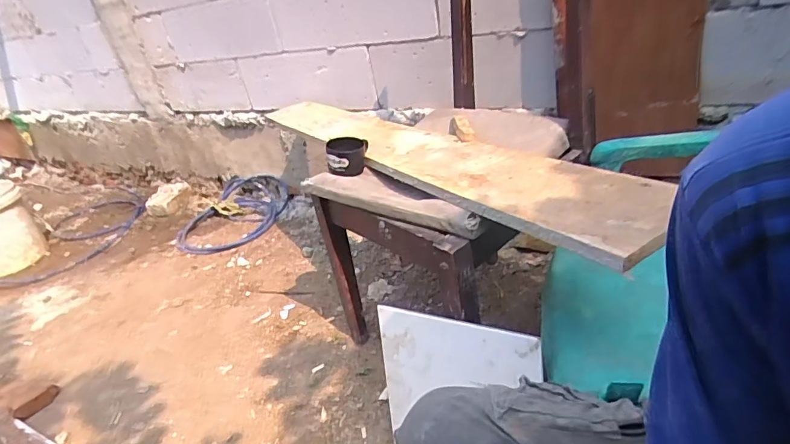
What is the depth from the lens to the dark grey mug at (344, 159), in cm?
99.6
